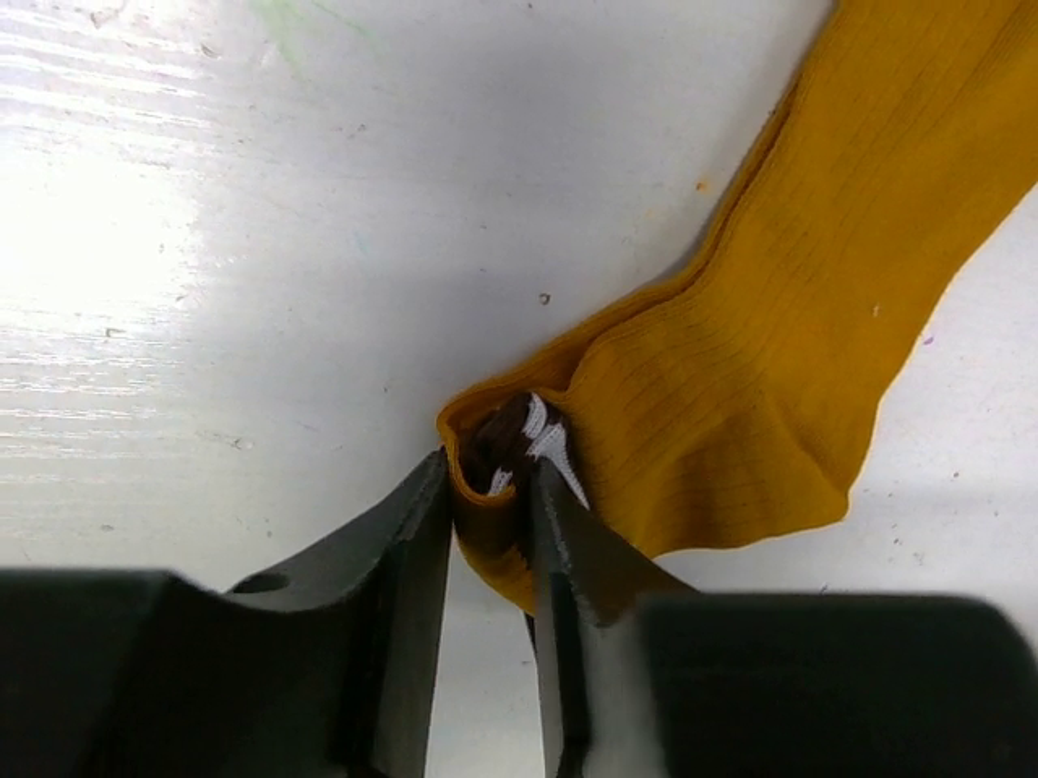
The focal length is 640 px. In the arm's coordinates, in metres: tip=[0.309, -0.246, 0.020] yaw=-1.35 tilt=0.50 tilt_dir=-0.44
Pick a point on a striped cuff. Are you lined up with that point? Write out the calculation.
Striped cuff: at (523, 435)
Spot straight below the gripper: (491, 468)
Offset right in the picture ~ 0.008 m
Offset up in the picture ~ 0.008 m
Picture right, in the arm's axes = (cos(yaw), sin(yaw)) = (cos(-1.35), sin(-1.35)) = (0.219, -0.976)
Picture up, in the arm's axes = (-sin(yaw), cos(yaw)) = (0.976, 0.219)
Move = offset right * picture right + offset up * picture up = 0.008 * (0.219, -0.976) + 0.008 * (0.976, 0.219) = (0.010, -0.006) m
New position = tip + move = (0.309, -0.246) + (0.010, -0.006) = (0.319, -0.252) m
Length of the move = sqrt(0.010**2 + (-0.006)**2) = 0.012 m
Lined up (within 0.02 m)? 0.012 < 0.02, so yes
